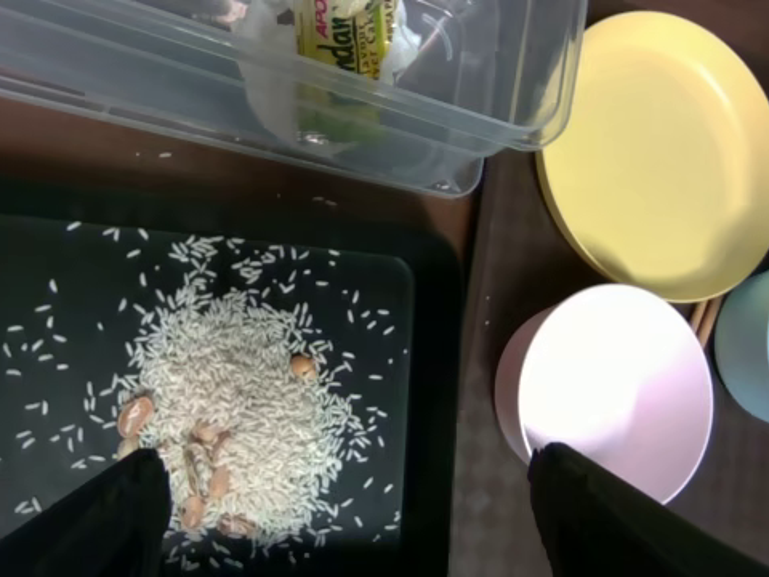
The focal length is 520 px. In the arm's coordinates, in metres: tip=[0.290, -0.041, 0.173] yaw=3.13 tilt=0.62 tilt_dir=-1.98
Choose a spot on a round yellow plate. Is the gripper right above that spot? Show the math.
Round yellow plate: at (664, 167)
Where the gripper would land: (250, 390)
Error right in the picture ≈ 0.267 m
Error up in the picture ≈ 0.142 m
Picture right, in the arm's axes = (cos(yaw), sin(yaw)) = (cos(3.13), sin(3.13)) = (-1.000, 0.012)
Picture up, in the arm's axes = (-sin(yaw), cos(yaw)) = (-0.012, -1.000)
Move = error right × picture right + error up × picture up = 0.267 × (-1.000, 0.012) + 0.142 × (-0.012, -1.000) = (-0.269, -0.139) m
New position = tip + move = (0.290, -0.041) + (-0.269, -0.139) = (0.021, -0.180) m
Length of the move = √((-0.269)² + (-0.139)²) = 0.303 m
Lined up (within 0.02 m)? 0.303 ≥ 0.02, so no
